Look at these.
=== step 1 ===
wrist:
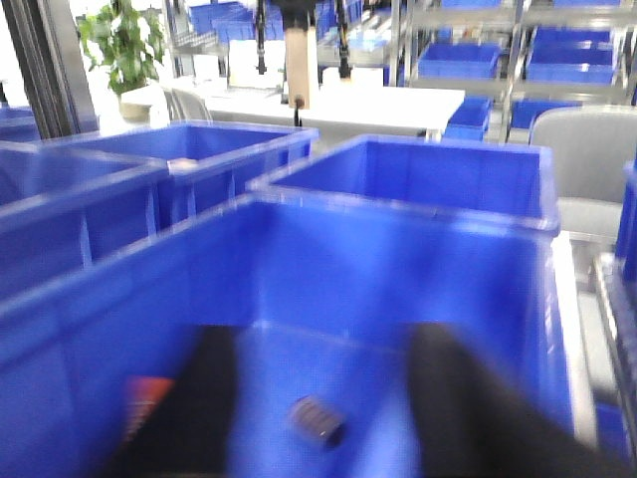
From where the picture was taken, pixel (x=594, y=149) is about 134.1 centimetres away.
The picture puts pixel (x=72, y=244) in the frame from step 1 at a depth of 49.9 centimetres.
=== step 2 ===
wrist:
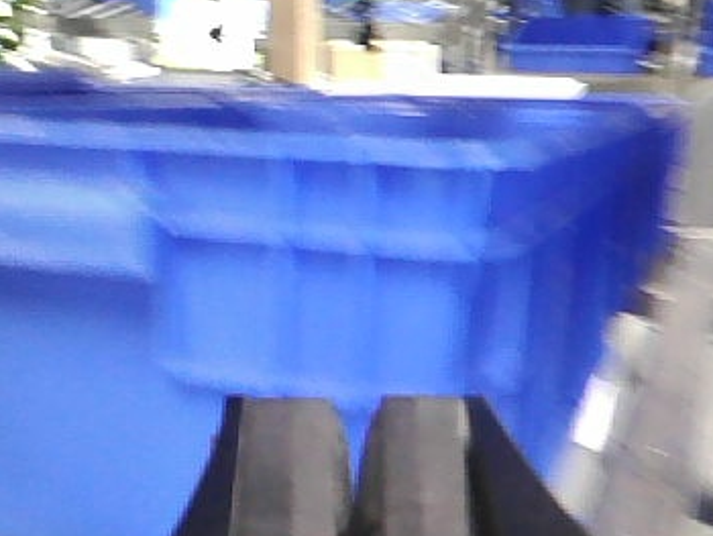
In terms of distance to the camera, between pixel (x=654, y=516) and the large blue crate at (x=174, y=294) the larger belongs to pixel (x=654, y=516).
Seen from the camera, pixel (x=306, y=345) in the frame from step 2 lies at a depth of 31.3 centimetres.
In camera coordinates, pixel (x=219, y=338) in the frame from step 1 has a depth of 11.2 centimetres.
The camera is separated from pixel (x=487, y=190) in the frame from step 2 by 29.2 centimetres.
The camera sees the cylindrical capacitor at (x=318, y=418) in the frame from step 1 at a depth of 40.3 centimetres.
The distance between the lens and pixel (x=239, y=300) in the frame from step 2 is 31.7 centimetres.
